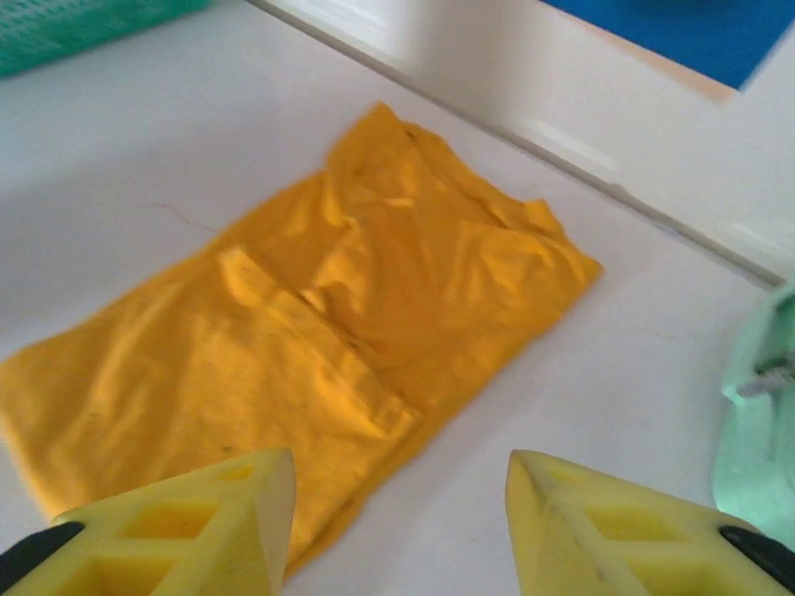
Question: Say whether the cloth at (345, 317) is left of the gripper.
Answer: yes

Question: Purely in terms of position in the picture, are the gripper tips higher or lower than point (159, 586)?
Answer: higher

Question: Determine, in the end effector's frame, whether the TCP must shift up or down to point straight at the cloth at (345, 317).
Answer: down

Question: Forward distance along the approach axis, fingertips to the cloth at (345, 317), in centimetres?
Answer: 25.5 cm

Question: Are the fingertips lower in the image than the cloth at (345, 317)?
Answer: yes

